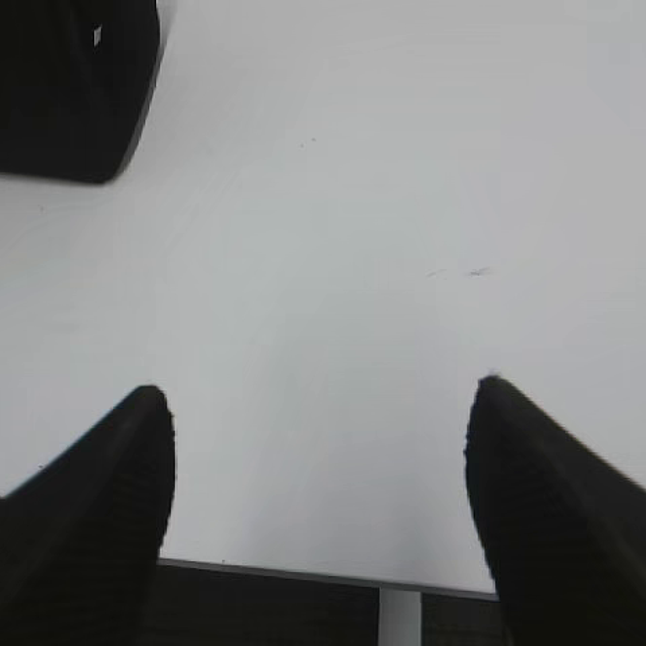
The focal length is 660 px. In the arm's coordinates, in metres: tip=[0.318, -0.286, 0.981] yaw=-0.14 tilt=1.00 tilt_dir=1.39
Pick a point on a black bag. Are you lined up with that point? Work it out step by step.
Black bag: at (26, 89)
Spot straight below the gripper: (288, 613)
Gap right in the image ~ -0.154 m
Gap up in the image ~ 0.262 m
Image right, in the arm's axes = (cos(yaw), sin(yaw)) = (cos(-0.14), sin(-0.14)) = (0.990, -0.140)
Image up, in the arm's axes = (-sin(yaw), cos(yaw)) = (0.140, 0.990)
Move = gap right * image right + gap up * image up = -0.154 * (0.990, -0.140) + 0.262 * (0.140, 0.990) = (-0.116, 0.281) m
Target = tip + move = (0.318, -0.286) + (-0.116, 0.281) = (0.202, -0.005) m
Length of the move = sqrt((-0.116)**2 + 0.281**2) = 0.304 m
Lined up (within 0.02 m)? 0.304 >= 0.02, so no
